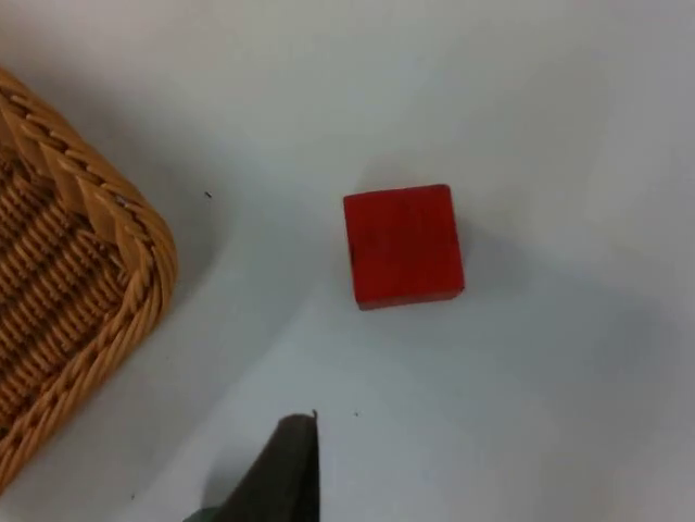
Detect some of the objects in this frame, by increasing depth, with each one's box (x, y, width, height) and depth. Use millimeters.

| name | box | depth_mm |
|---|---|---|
| red cube | [343, 185, 122, 125] | 293 |
| brown wicker basket | [0, 69, 177, 423] | 338 |

